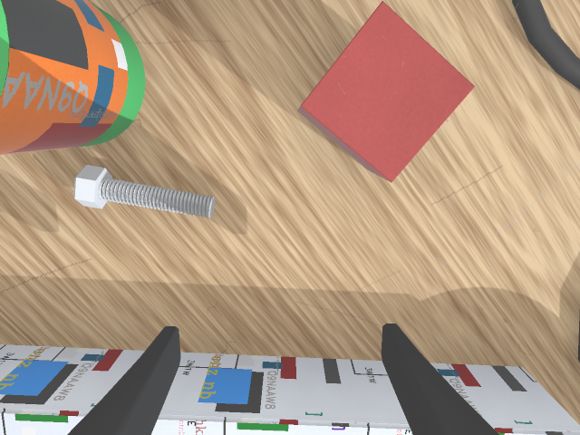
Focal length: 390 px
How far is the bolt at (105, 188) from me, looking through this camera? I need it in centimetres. Close to 13.0 centimetres.
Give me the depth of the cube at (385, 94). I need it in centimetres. Somewhere near 10.2 centimetres.
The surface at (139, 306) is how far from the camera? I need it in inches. About 5.9 inches from the camera.
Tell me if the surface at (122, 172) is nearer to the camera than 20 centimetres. yes
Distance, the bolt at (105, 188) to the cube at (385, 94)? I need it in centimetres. Somewhere around 9.4 centimetres.
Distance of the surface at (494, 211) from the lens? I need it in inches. That's 5.6 inches.
